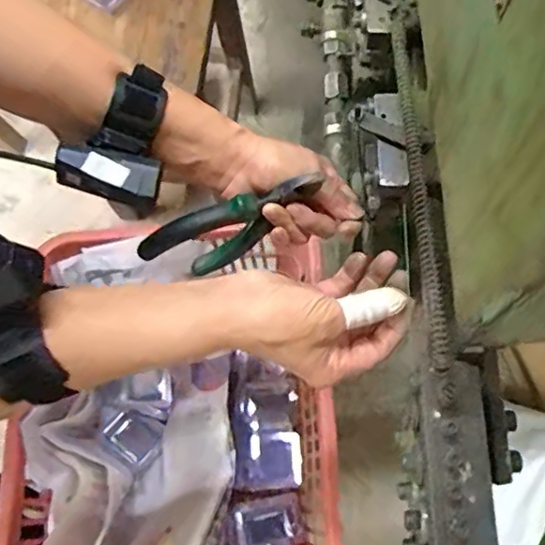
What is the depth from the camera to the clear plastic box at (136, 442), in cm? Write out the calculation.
Opposite edges: (109, 419), (156, 456)
True size parallel to the image plane ~ 7.8 cm
Apparent size = sqrt((156 - 109)**2 + (456 - 419)**2) = 60 px
Focal length ~ 570 px
Distance = focal length * true size / apparent size = 570 * 7.8 / 60 = 74.1 cm
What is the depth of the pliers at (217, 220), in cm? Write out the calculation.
Opposite edges: (138, 256), (323, 182)
True size parallel to the image plane ~ 16.0 cm
Apparent size = sqrt((323 - 138)**2 + (256 - 182)**2) = 199 px
Distance = focal length * true size / apparent size = 570 * 16.0 / 199 = 45.8 cm
